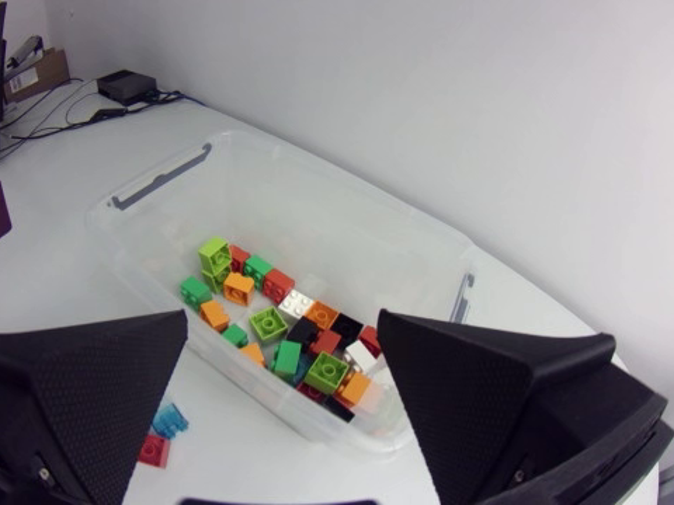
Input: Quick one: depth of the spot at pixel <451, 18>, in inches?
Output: 13.7 inches
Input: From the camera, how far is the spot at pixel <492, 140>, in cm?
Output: 43.2 centimetres
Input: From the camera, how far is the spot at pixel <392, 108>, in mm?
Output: 497 millimetres
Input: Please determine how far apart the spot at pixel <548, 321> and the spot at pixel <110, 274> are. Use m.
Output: 0.674 metres
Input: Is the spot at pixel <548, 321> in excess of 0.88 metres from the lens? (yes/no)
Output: No
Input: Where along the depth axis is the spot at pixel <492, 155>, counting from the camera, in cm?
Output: 44.4 centimetres
